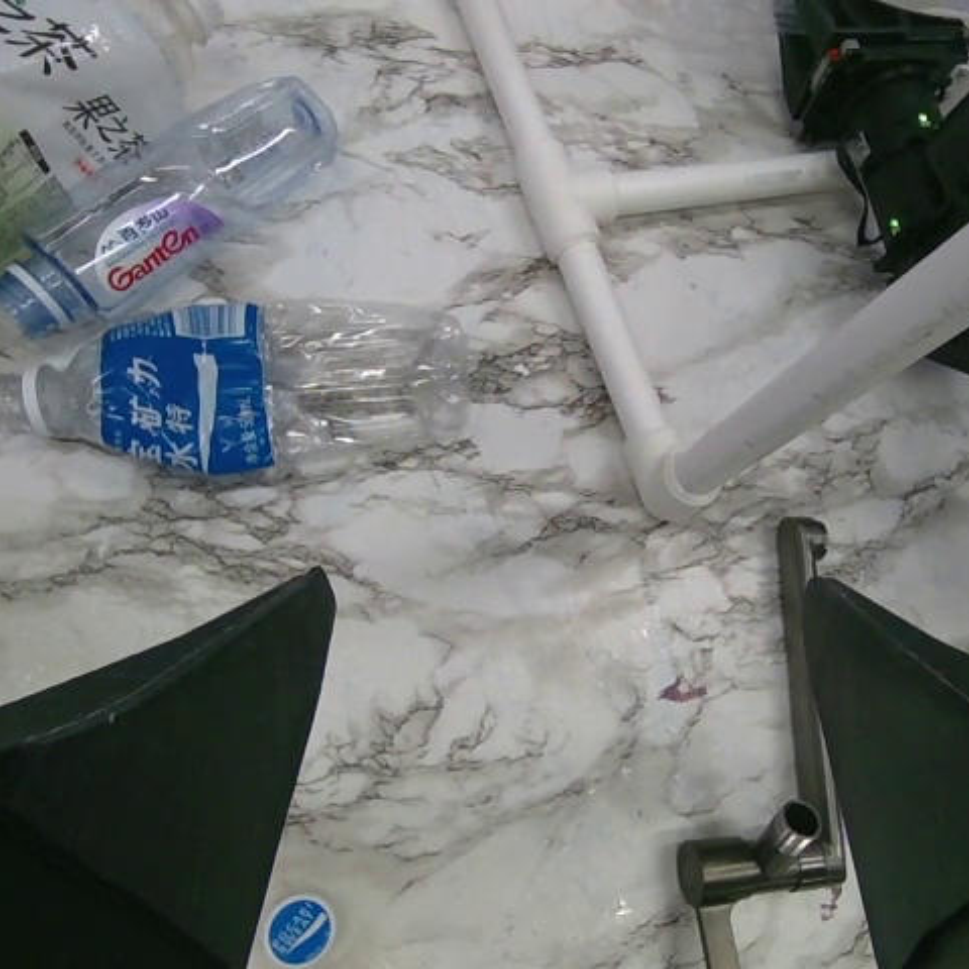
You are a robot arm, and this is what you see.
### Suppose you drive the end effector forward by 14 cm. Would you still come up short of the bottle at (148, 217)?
Yes.

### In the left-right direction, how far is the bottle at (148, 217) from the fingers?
Left: 20.1 cm.

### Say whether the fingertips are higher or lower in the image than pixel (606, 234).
Lower.

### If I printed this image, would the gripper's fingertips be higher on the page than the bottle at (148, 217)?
No.

